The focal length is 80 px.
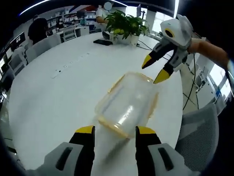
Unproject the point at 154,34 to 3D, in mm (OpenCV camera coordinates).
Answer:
(1591, -2334, 2301)

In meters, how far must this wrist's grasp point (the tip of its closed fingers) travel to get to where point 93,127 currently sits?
0.037

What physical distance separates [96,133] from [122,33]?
0.643m

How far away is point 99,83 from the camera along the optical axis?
0.928ft

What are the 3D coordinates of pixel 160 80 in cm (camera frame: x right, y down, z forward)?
(11.5, -2.7, 17.4)

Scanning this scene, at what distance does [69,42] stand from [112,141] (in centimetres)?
89.7

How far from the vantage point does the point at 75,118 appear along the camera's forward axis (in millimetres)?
191

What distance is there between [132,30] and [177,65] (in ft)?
1.832

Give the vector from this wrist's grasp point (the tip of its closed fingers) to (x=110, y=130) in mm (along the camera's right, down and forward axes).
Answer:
(-11, 54, 62)

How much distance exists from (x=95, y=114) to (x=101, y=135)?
6.3 cm

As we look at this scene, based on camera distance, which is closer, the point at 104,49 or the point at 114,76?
the point at 114,76

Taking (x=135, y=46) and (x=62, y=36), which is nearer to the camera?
(x=135, y=46)

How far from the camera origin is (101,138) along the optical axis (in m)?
0.170

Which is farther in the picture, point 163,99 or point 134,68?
point 134,68

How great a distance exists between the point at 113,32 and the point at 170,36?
0.496 metres

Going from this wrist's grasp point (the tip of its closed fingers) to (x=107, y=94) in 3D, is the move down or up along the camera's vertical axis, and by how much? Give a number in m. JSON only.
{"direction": "up", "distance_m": 0.039}

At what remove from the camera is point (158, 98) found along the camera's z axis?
10.81 inches

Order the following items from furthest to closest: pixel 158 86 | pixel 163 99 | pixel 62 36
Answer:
pixel 62 36 > pixel 158 86 > pixel 163 99

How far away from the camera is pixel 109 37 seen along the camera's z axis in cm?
63.3

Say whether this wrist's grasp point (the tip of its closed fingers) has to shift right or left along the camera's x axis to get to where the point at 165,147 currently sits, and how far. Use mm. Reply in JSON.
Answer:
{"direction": "right", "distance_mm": 48}

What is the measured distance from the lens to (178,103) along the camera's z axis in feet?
0.894

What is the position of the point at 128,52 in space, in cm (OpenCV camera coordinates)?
(8.9, -27.3, 49.8)

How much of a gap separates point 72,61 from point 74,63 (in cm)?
3.9

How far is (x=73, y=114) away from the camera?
19.5cm

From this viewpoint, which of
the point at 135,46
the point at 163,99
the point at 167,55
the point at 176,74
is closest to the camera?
the point at 163,99

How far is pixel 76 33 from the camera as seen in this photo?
2244 millimetres

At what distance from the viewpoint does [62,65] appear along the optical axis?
337 mm
